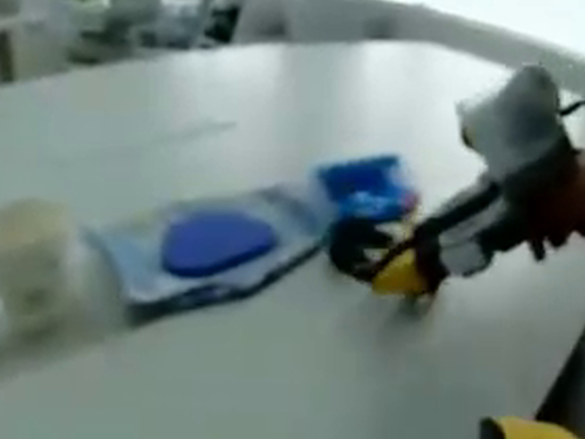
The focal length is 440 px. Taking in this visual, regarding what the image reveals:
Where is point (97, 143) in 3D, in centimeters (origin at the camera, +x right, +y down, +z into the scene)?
(-27.9, -11.4, 58.9)

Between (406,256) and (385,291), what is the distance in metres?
0.032

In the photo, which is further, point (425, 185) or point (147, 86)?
point (147, 86)

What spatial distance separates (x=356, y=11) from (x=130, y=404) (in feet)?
9.867

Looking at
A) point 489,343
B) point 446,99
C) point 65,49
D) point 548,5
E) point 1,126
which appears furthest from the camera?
point 65,49

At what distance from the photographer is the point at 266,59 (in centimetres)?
118.4

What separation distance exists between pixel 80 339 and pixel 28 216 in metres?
0.097

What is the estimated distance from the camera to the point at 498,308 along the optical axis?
36.2cm

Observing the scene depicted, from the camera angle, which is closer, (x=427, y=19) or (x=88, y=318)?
(x=88, y=318)

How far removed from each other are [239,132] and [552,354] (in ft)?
1.704

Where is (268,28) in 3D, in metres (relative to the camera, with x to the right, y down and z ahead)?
(-0.110, -1.113, 2.416)

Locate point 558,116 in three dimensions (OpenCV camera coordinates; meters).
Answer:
(0.177, -0.068, 0.247)

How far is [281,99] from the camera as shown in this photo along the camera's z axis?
836 millimetres

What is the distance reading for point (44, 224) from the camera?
0.879 ft

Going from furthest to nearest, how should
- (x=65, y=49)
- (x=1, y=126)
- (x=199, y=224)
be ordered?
1. (x=65, y=49)
2. (x=1, y=126)
3. (x=199, y=224)

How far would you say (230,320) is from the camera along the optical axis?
0.322m

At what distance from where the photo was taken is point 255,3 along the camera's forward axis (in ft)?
7.885

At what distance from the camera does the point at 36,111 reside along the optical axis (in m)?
0.710

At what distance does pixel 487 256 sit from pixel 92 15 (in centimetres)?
333.8

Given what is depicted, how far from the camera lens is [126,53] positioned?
2490 millimetres

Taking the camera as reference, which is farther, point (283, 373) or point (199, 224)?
point (199, 224)

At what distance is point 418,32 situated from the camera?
2.513m

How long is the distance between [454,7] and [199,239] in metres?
2.560
